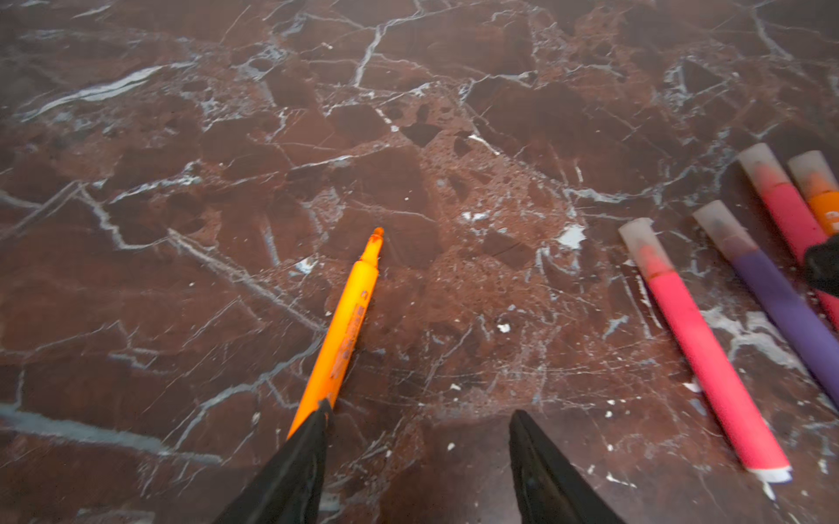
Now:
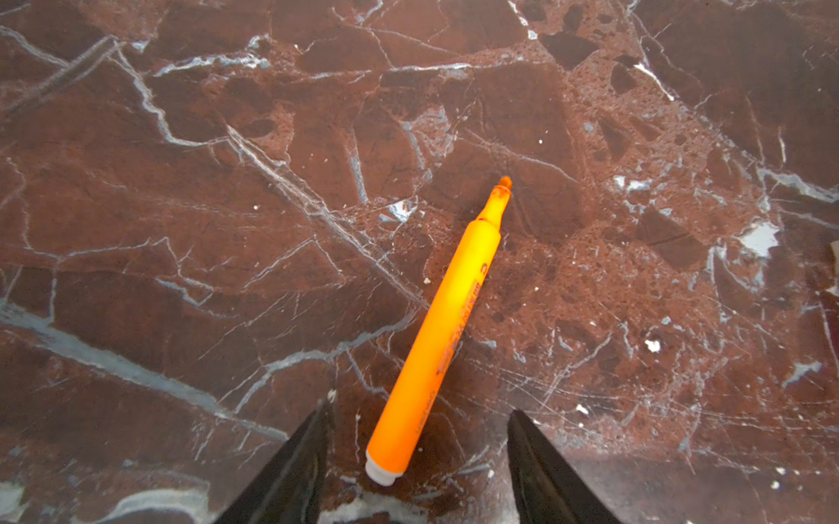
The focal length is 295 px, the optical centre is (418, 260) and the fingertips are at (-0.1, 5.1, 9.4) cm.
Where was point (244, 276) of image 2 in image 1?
[182, 338]
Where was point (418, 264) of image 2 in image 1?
[321, 302]
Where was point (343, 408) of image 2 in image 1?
[266, 425]
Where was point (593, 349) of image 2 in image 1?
[459, 340]
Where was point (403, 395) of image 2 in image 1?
[306, 400]
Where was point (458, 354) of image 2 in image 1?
[355, 364]
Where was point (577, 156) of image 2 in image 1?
[434, 203]
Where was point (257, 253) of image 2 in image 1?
[193, 318]
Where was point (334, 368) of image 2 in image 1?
[257, 395]
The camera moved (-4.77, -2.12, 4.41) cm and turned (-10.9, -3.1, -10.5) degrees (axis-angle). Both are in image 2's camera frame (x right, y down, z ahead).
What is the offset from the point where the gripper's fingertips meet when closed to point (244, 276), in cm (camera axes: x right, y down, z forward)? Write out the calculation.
In image 1: (182, 338)
Lens distortion: small
With the camera's turn undone = (182, 338) rotated by (10.9, 3.1, 10.5) degrees = (206, 239)
Disparity in x = 206 - 244 = -38 px
Pixels from centre = 206 - 418 = -212 px
Depth = (focal length * move right - pixels from centre * move ahead) / disparity = (295 * (-4.77) - (-212) * 4.41) / (-38) = (-1407.15 - (-934.92)) / (-38) = -472.23 / (-38) = 12.4 cm
Right of the camera = (x - centre x) * depth / focal length = (244 - 418) * 12.4 / 295 = -7.3 cm
Down from the camera = (y - centre y) * depth / focal length = (276 - 260) * 12.4 / 295 = 0.7 cm
Offset = (right, down, depth) - fingertips = (-7.3, 0.7, 12.4) - (-0.1, 5.1, 9.4) = (-7.2, -4.4, 3.0) cm
Between the fingers? no
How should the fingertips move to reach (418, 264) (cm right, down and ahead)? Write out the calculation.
In image 1: (321, 302)
Lens distortion: small
With the camera's turn undone = (321, 302) rotated by (10.9, 3.1, 10.5) degrees = (338, 229)
Disparity in x = 338 - 418 = -80 px
Pixels from centre = 338 - 418 = -80 px
Depth = (focal length * move right - pixels from centre * move ahead) / disparity = (295 * (-4.77) - (-80) * 4.41) / (-80) = (-1407.15 - (-352.8)) / (-80) = -1054.35 / (-80) = 13.2 cm
Right of the camera = (x - centre x) * depth / focal length = (418 - 418) * 13.2 / 295 = 0.0 cm
Down from the camera = (y - centre y) * depth / focal length = (264 - 260) * 13.2 / 295 = 0.2 cm
Offset = (right, down, depth) - fingertips = (0.0, 0.2, 13.2) - (-0.1, 5.1, 9.4) = (0.1, -4.9, 3.8) cm
Between the fingers? no
